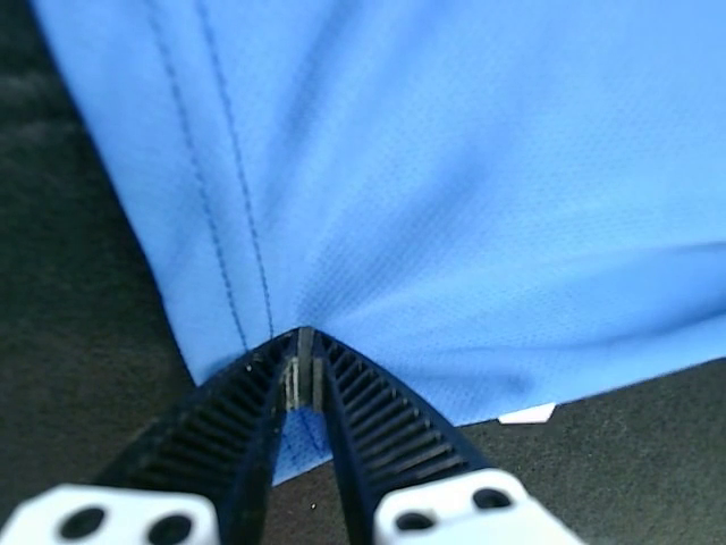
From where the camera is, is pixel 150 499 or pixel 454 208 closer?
pixel 150 499

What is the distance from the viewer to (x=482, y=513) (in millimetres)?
74

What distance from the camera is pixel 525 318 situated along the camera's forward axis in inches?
5.81

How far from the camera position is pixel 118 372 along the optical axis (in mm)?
142

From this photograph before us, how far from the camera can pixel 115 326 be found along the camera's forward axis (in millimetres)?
134

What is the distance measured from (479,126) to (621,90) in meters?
0.04

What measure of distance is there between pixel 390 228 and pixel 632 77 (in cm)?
6.6

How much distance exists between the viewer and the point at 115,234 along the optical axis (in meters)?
0.12

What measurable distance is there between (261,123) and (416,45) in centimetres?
3.6

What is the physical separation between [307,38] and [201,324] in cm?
6.9

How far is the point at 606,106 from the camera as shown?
0.12 metres

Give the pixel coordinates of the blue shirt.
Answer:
(454, 204)

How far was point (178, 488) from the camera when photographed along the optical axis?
0.261ft

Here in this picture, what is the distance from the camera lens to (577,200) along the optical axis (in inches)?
5.06

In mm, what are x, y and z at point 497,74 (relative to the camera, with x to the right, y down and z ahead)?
(32, -42, 114)

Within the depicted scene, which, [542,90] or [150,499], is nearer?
[150,499]

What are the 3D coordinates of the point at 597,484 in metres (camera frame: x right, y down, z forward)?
(0.100, 0.089, 0.210)
